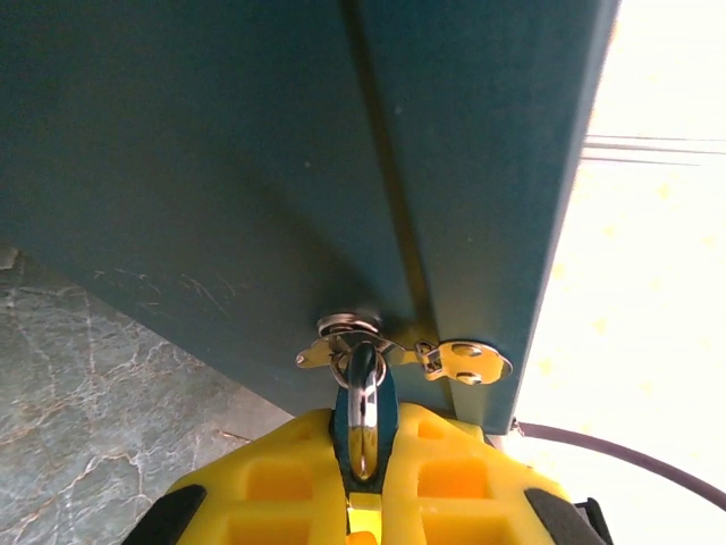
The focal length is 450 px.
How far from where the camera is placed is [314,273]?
75 mm

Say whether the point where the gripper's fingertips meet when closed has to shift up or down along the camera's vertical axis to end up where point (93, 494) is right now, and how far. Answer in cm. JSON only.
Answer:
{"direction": "down", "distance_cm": 2.3}

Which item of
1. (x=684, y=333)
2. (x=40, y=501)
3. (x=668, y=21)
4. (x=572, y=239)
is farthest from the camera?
(x=572, y=239)

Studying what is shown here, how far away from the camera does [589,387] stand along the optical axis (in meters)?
0.599

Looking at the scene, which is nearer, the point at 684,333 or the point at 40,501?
the point at 40,501

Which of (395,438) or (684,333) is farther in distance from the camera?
(684,333)

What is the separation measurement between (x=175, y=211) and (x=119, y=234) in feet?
0.055

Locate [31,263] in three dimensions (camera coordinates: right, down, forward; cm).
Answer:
(-6.9, -0.2, 9.3)

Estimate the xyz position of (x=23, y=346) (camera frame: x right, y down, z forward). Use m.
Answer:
(-0.071, 0.016, 0.094)

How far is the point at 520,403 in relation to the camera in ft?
2.023

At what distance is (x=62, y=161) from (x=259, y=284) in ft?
0.117

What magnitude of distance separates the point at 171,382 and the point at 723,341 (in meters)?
0.687

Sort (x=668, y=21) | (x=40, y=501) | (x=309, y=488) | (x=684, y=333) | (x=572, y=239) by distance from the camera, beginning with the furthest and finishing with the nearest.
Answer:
(x=572, y=239) → (x=684, y=333) → (x=668, y=21) → (x=40, y=501) → (x=309, y=488)

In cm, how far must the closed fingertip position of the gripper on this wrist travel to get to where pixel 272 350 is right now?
3.2

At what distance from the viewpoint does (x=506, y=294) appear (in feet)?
0.218

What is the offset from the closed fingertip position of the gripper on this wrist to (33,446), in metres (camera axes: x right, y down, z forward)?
(-0.074, 0.004, 0.006)

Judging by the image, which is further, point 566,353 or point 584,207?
point 584,207

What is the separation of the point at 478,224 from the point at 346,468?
1.99 inches

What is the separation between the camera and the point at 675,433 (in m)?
0.556

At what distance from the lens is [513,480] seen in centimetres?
6.6

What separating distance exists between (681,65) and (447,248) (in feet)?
2.092

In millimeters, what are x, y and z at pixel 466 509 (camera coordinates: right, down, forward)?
(15, 31, 59)

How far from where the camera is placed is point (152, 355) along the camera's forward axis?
0.128 meters

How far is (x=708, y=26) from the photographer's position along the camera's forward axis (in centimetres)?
47.0

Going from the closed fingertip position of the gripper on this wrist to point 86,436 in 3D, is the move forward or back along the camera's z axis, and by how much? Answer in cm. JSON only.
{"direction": "forward", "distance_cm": 1.8}

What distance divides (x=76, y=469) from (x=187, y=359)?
1.64 inches

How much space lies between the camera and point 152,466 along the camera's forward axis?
135 mm
